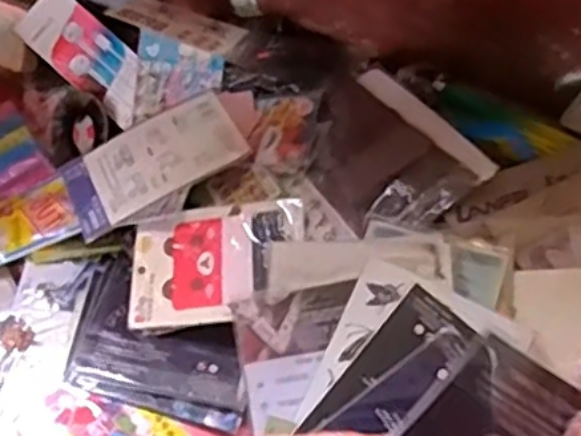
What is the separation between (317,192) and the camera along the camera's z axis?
828mm

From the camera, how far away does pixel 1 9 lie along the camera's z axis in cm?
100.2

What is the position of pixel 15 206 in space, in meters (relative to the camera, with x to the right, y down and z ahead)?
(-0.310, -0.013, 0.905)

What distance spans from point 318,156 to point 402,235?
0.16 m

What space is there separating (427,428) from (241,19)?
77.3 cm

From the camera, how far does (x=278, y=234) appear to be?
0.79 m

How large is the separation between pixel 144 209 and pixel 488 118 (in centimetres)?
37.4

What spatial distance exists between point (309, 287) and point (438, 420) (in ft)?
1.60

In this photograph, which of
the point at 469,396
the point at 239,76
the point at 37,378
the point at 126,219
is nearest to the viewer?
the point at 469,396

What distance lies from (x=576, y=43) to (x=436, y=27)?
0.16 metres

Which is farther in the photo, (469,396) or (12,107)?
(12,107)

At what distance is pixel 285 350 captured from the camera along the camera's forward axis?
0.75 metres

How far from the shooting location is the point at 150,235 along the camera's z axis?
0.83m

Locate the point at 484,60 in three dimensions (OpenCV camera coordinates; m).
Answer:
(0.240, -0.195, 0.985)

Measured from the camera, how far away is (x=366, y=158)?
2.686 ft

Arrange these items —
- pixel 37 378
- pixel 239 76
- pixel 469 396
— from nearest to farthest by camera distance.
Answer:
pixel 469 396 < pixel 37 378 < pixel 239 76

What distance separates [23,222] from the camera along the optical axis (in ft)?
2.88

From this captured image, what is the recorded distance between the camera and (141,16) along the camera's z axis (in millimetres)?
888

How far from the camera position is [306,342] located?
74.4 cm

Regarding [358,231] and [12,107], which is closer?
[358,231]

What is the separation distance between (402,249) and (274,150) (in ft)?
0.69

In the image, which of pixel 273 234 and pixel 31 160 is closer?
pixel 273 234

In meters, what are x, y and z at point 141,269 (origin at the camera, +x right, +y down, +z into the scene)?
(-0.152, 0.052, 0.817)
